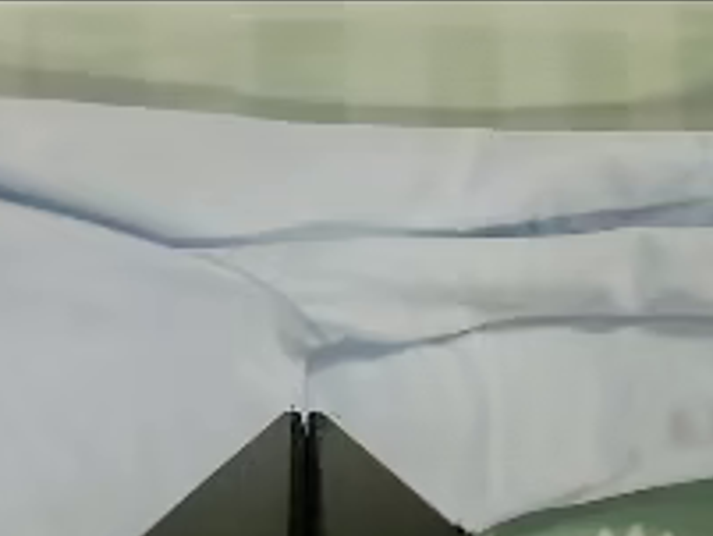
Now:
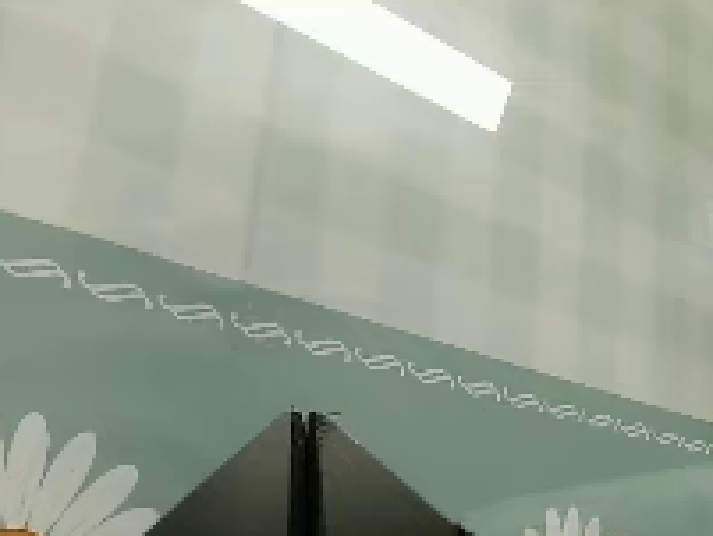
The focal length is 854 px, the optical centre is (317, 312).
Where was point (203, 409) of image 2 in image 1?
out of view
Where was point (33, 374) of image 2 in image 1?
out of view
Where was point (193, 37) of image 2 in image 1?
out of view
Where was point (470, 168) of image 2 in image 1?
[372, 171]
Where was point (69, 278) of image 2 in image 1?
out of view
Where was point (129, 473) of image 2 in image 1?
out of view
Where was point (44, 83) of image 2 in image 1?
out of view
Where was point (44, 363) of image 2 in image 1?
out of view
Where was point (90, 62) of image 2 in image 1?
out of view
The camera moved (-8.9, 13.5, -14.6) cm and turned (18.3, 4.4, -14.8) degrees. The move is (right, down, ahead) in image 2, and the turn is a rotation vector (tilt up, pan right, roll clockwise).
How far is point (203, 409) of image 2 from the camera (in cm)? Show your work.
In image 1: out of view, so can't triangulate
Depth by eye ≈ 35.6 cm
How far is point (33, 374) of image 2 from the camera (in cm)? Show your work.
In image 1: out of view, so can't triangulate
Depth by eye ≈ 31.6 cm
